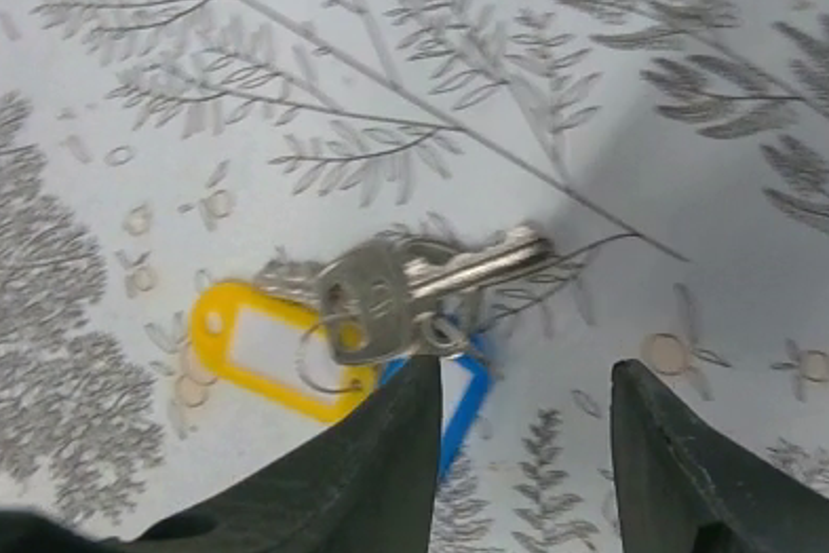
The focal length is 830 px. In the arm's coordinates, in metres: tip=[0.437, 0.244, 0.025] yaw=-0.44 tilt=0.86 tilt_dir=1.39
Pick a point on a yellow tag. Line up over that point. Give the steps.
Yellow tag: pixel (264, 345)
Spot straight below the gripper: (551, 363)
Gap right in the picture ~ -0.066 m
Gap up in the picture ~ 0.001 m
Picture right, in the arm's axes = (cos(yaw), sin(yaw)) = (cos(-0.44), sin(-0.44)) = (0.905, -0.426)
Picture up, in the arm's axes = (-sin(yaw), cos(yaw)) = (0.426, 0.905)
Move = gap right * picture right + gap up * picture up = -0.066 * (0.905, -0.426) + 0.001 * (0.426, 0.905) = (-0.059, 0.029) m
Target = tip + move = (0.437, 0.244) + (-0.059, 0.029) = (0.378, 0.273) m
Length of the move = sqrt((-0.059)**2 + 0.029**2) = 0.066 m
Lined up before moving (within 0.02 m)? 0.066 >= 0.02, so no
